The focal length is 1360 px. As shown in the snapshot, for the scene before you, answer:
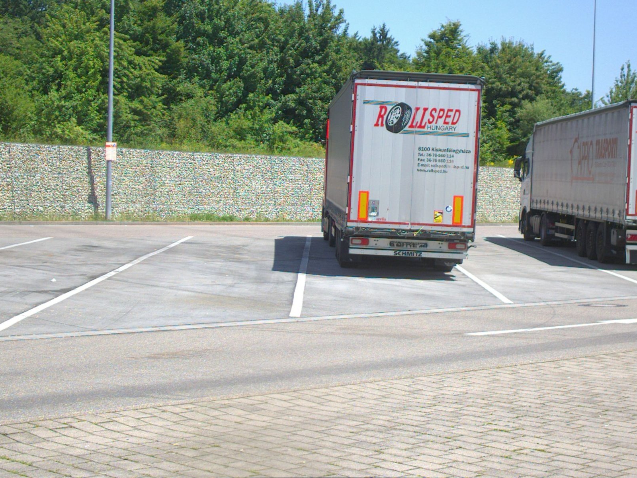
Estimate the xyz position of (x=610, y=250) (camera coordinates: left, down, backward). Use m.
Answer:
(-7.51, 0.30, -35.05)

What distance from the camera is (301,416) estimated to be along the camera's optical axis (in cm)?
905

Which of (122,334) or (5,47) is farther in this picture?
(5,47)

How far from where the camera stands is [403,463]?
24.8ft

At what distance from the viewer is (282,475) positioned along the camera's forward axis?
7123 mm

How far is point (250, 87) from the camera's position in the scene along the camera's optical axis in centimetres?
5696

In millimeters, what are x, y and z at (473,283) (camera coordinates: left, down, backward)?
(-2985, 843, -26150)

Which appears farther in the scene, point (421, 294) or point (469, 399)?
point (421, 294)

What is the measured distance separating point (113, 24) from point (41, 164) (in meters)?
10.3

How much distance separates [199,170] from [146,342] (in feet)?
121

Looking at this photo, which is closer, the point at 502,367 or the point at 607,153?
the point at 502,367

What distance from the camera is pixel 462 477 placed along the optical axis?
23.8ft

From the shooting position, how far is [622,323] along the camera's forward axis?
18.5 m

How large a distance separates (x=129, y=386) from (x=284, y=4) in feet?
170

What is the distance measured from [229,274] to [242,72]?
3315 centimetres

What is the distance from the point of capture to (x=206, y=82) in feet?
184

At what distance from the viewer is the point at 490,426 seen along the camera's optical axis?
8.82m

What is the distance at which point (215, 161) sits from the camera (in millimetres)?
52178

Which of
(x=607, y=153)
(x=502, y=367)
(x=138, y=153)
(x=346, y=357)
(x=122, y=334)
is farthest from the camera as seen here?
(x=138, y=153)

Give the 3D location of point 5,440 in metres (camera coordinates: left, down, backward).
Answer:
(1.77, 1.13, -7.74)

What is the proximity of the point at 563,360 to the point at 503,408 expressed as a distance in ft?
9.62

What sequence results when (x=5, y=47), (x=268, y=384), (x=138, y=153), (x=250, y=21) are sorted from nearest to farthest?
1. (x=268, y=384)
2. (x=138, y=153)
3. (x=5, y=47)
4. (x=250, y=21)

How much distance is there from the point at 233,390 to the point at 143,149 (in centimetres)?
3957
